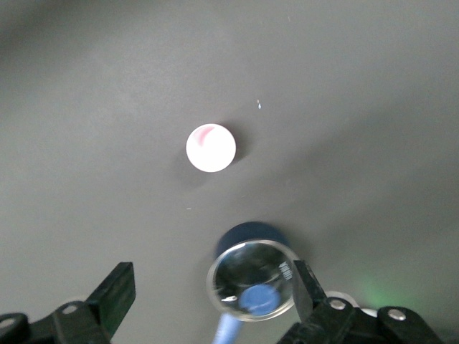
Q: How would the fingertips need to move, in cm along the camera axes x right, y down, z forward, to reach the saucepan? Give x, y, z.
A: 5.0, 13.1, 36.3
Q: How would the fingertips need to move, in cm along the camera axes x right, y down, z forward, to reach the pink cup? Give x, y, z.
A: -2.3, -10.6, 28.9
